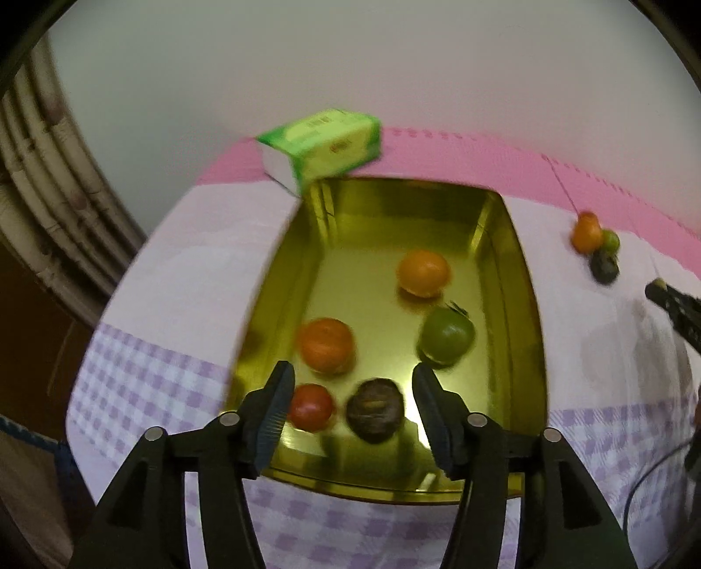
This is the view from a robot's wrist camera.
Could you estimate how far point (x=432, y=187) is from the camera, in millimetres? 220 mm
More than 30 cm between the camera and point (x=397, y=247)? No
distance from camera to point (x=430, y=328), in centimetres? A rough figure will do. 16 cm
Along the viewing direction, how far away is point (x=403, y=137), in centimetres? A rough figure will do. 36 cm
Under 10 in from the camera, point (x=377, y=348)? Yes
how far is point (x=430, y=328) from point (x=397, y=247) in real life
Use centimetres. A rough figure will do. 10 cm
